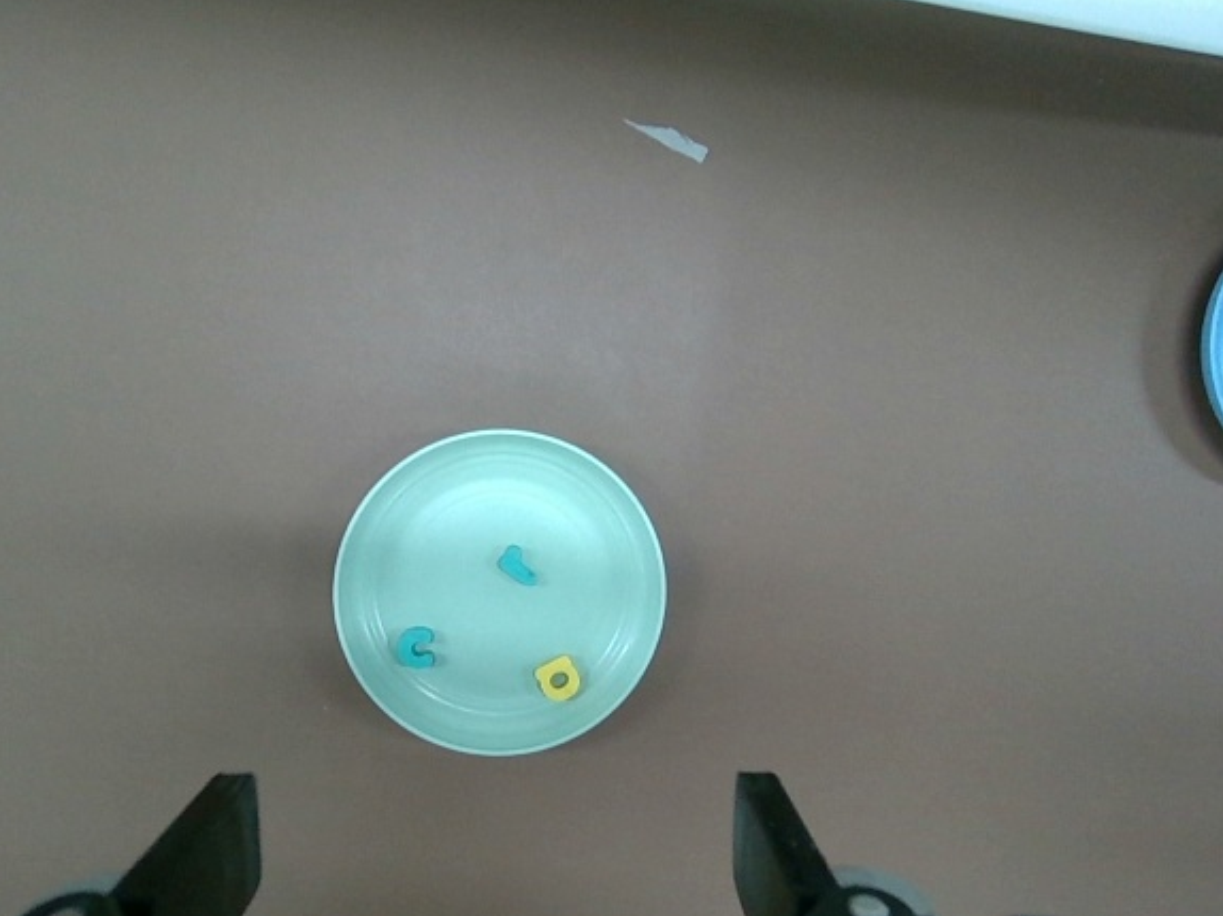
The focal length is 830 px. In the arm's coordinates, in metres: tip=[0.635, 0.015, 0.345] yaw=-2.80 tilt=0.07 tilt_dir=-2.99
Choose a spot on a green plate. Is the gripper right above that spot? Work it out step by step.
Green plate: pixel (503, 544)
Spot straight below the gripper: (497, 524)
Error right in the image ≈ 0.004 m
Error up in the image ≈ -0.012 m
Image right, in the arm's axes = (cos(yaw), sin(yaw)) = (cos(-2.80), sin(-2.80)) = (-0.942, -0.335)
Image up, in the arm's axes = (-sin(yaw), cos(yaw)) = (0.335, -0.942)
Move = error right × image right + error up × image up = 0.004 × (-0.942, -0.335) + (-0.012) × (0.335, -0.942) = (-0.008, 0.010) m
Goal = tip + move = (0.635, 0.015) + (-0.008, 0.010) = (0.627, 0.025) m
Distance to move = √((-0.008)² + 0.010²) = 0.013 m
Lined up (within 0.02 m)? 0.013 < 0.02, so yes
